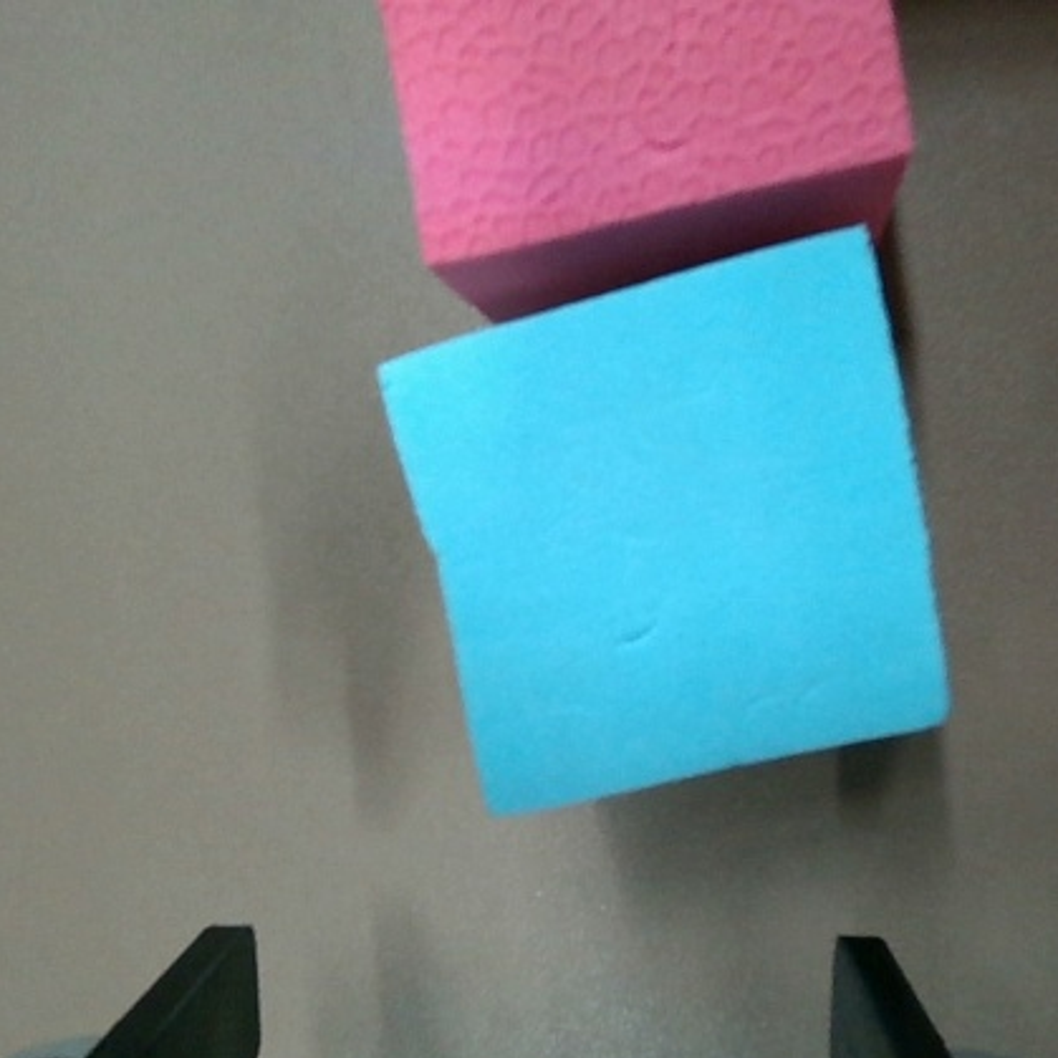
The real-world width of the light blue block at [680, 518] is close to 0.059 m.
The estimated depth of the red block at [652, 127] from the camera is 0.115 m.
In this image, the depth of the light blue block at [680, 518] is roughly 0.118 m.
